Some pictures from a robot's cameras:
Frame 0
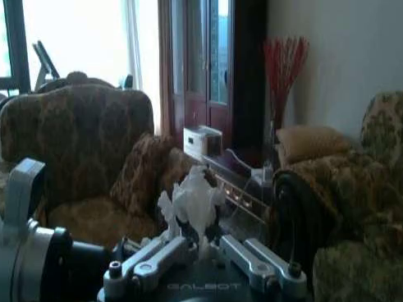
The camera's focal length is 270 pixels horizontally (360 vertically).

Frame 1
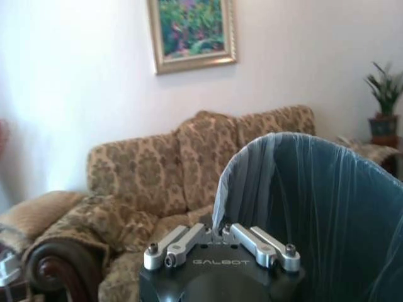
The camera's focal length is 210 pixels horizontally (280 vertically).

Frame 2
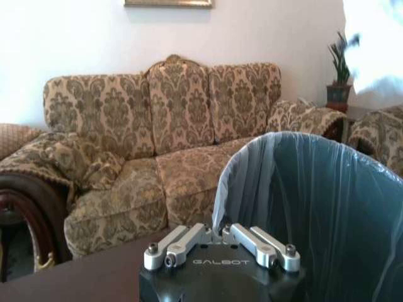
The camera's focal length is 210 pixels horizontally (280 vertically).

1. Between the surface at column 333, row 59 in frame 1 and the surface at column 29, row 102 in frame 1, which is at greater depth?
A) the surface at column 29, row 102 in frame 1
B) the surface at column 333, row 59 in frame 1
B
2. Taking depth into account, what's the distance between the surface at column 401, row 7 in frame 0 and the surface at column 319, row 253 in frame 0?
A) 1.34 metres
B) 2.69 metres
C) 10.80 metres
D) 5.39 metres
A
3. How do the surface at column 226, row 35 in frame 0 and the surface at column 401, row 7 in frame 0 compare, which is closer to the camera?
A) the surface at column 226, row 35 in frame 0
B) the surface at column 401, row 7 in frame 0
B
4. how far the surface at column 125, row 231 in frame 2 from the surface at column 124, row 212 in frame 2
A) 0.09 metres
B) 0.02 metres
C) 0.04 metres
A
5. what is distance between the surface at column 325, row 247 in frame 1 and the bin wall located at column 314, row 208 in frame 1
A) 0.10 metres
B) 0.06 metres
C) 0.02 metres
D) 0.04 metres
D
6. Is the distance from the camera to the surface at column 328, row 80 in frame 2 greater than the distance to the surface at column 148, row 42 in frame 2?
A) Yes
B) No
A
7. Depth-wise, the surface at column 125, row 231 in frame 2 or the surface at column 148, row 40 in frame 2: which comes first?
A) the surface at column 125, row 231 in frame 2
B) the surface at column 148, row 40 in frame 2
A
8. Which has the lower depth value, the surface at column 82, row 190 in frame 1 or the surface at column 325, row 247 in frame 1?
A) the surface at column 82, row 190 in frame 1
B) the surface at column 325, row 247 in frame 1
B
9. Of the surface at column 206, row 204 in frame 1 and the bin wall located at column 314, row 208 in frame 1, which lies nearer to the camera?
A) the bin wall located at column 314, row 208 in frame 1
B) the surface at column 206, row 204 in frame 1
A
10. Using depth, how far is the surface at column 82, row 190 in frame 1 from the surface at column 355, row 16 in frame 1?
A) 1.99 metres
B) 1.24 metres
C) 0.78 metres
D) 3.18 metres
D
